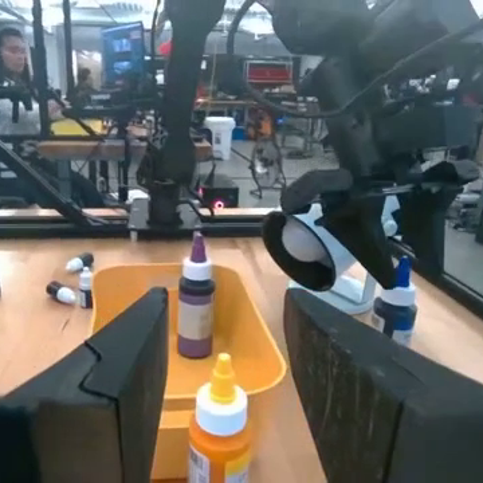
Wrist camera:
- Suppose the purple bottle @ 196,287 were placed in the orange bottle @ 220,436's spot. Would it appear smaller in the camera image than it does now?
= no
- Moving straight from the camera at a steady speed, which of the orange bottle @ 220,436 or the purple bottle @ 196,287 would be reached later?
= the purple bottle
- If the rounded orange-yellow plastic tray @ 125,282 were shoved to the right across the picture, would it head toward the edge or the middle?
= the middle
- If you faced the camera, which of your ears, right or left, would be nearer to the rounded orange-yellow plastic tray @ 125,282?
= right
